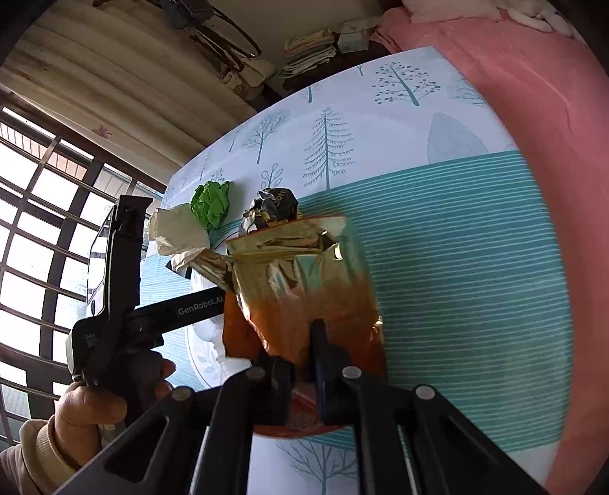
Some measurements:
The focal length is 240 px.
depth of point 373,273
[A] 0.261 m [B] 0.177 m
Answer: [B]
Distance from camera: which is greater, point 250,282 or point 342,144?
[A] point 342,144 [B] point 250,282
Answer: [A]
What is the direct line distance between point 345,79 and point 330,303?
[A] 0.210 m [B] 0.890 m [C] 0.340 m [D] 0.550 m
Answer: [C]
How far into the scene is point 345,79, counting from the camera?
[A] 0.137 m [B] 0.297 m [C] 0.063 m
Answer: [B]
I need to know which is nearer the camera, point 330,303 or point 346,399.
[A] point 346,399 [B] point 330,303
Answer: [A]
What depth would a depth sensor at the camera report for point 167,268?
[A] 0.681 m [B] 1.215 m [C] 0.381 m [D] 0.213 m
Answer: [C]
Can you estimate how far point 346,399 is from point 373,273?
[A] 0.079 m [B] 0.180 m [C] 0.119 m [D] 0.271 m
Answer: [C]
